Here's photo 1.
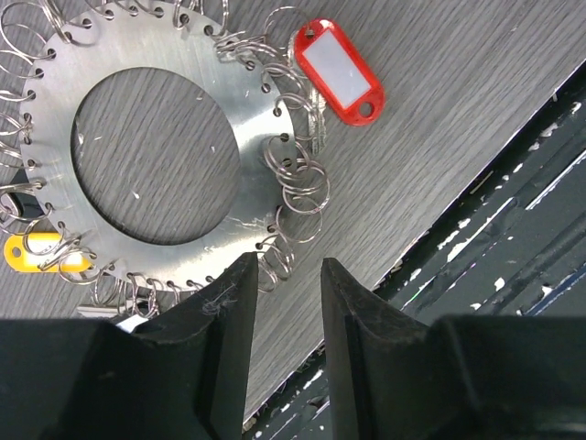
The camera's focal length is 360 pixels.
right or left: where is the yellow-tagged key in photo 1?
left
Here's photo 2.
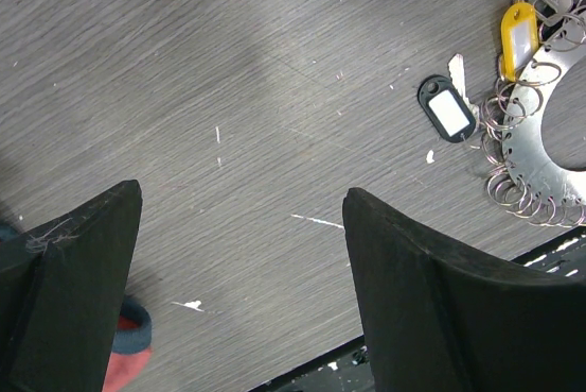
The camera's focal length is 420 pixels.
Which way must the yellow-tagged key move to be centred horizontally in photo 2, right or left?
left
